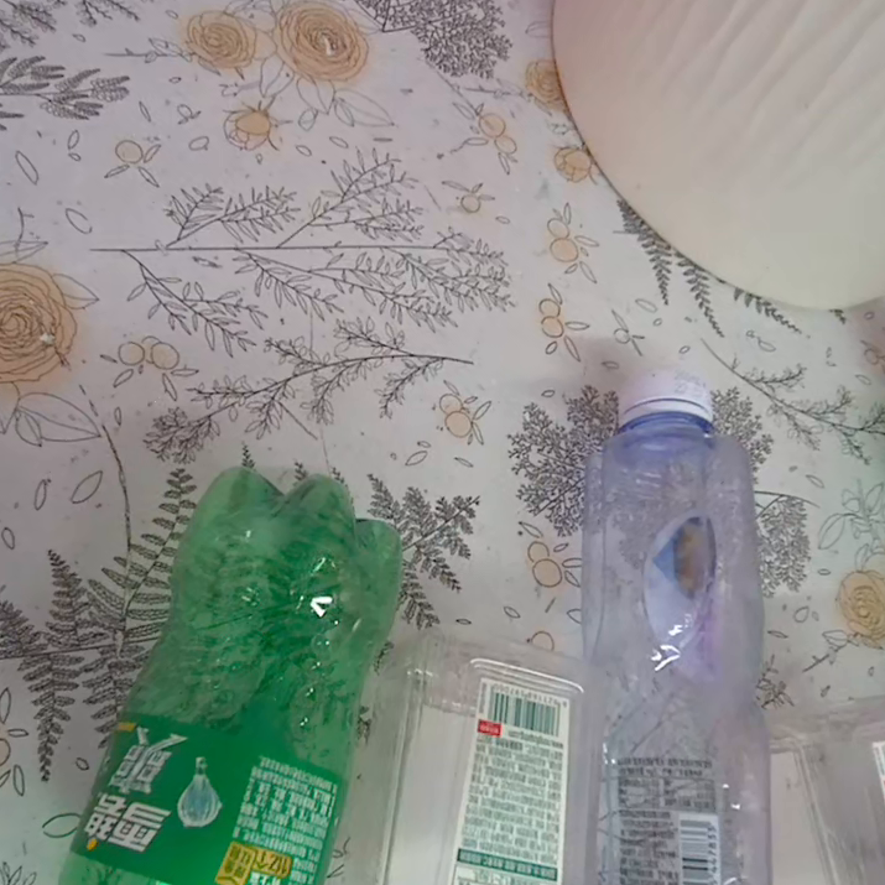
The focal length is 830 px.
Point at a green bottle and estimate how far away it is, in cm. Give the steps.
Position in the image: (209, 823)
Edge pixels: (86, 815), (324, 877)
Span in the image = sqrt((324 - 86)^2 + (877 - 815)^2) = 246 px
True span ≈ 5.6 cm
Distance from the camera = focal length * true span / span in the image = 830 * 5.6 / 246 = 18.9 cm
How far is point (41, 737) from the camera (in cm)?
23.4
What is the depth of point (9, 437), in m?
0.257
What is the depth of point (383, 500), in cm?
28.7
